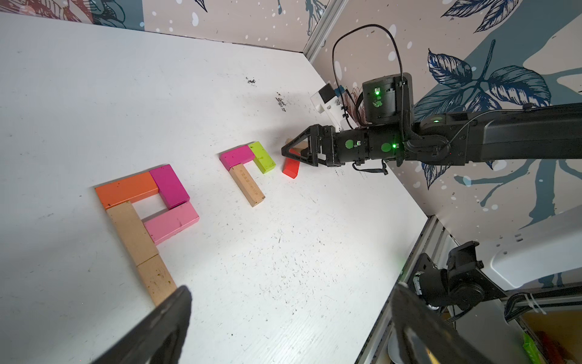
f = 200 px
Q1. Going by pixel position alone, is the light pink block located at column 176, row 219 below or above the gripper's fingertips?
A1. Above.

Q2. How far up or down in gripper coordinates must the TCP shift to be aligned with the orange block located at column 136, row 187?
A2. Down 4.4 cm.

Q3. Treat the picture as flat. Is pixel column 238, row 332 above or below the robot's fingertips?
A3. Below.

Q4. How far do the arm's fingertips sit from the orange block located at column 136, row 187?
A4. 27.0 cm.

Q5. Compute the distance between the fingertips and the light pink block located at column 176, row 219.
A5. 23.5 cm.

